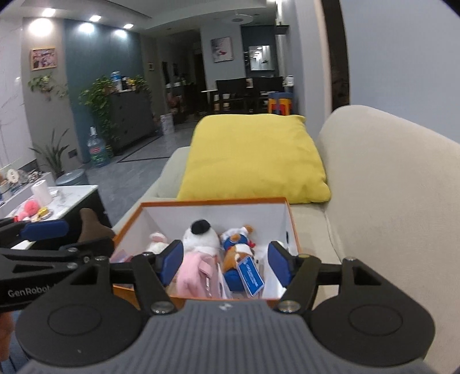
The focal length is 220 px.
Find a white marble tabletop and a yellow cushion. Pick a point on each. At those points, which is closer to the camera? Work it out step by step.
White marble tabletop: pixel (72, 198), depth ≈ 80.7 cm
Yellow cushion: pixel (253, 155), depth ≈ 60.8 cm
Depths: 60.8 < 80.7
Closer to the camera: yellow cushion
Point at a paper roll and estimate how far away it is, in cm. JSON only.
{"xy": [41, 191], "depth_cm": 73.5}
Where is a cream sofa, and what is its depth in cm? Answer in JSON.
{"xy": [373, 201], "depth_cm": 33.0}
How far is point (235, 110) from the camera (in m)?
2.990
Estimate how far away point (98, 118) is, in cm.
250.9
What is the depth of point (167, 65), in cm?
433.2
